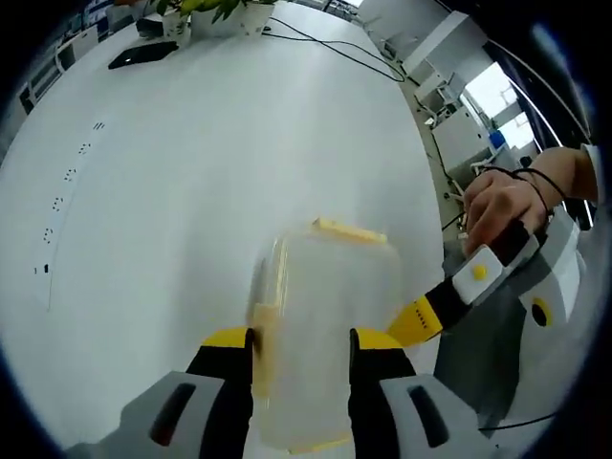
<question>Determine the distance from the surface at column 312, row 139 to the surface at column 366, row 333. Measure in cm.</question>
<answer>24.1 centimeters</answer>
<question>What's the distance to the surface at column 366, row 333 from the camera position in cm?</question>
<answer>9.9 centimeters</answer>
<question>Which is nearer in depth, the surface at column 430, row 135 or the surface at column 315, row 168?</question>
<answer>the surface at column 315, row 168</answer>
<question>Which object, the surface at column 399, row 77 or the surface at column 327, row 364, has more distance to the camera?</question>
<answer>the surface at column 399, row 77</answer>
